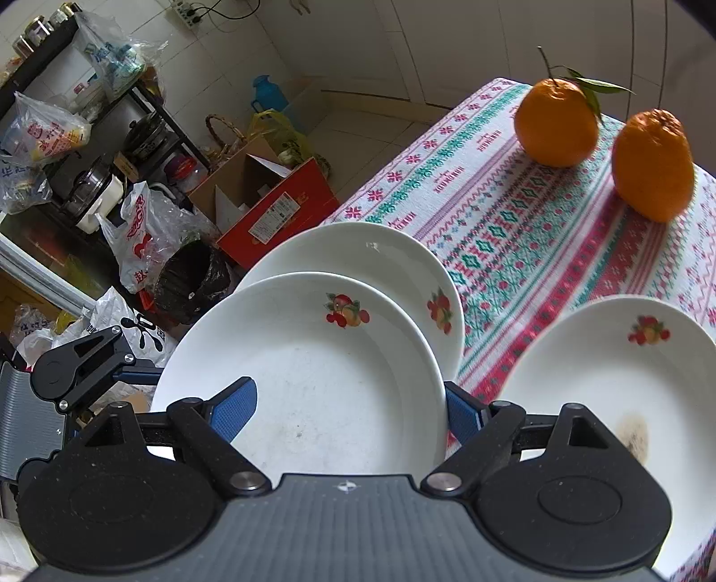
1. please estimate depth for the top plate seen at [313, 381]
Approximately 0.165 metres.
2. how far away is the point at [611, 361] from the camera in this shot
Approximately 0.159 metres.
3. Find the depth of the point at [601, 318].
Approximately 0.153 metres.
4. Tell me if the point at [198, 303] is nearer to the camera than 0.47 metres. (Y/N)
N.
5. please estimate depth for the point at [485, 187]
Approximately 0.254 metres.
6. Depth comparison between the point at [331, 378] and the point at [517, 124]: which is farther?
The point at [517, 124].
